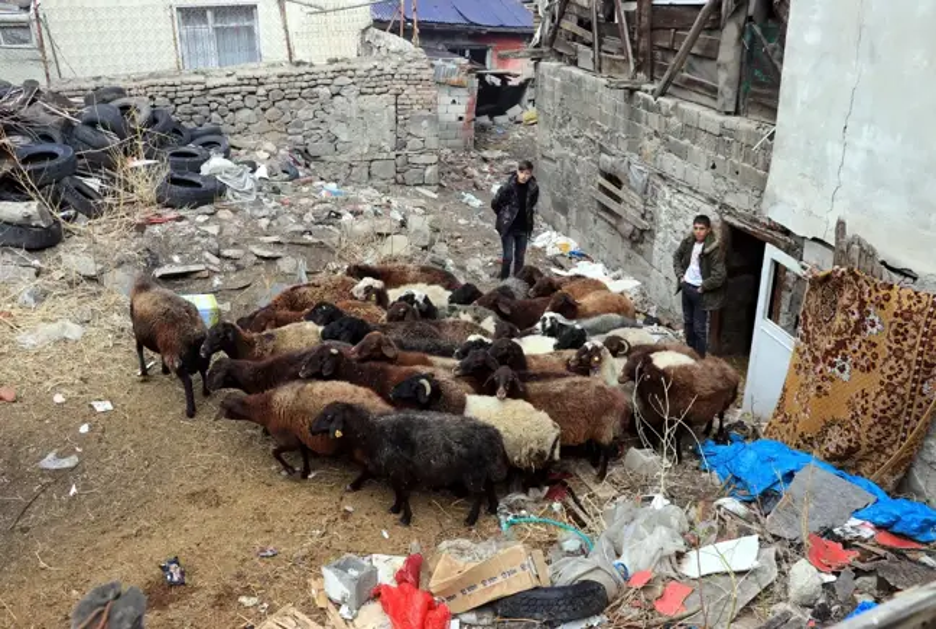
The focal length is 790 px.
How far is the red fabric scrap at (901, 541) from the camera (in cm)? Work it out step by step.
Edge pixels: (875, 531), (922, 548)
Physical size ≈ 36.5 cm
Size in pixels = √((922 - 875)² + (548 - 531)²) = 50 px
Distance from the camera = focal length · physical size / size in pixels = 790 · 36.5 / 50 = 576.7 cm
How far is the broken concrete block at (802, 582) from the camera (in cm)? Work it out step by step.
Edge pixels: (804, 558), (804, 606)
Physical size ≈ 31.2 cm
Size in pixels = 606 - 558 = 48 px
Distance from the camera = focal length · physical size / size in pixels = 790 · 31.2 / 48 = 513.5 cm
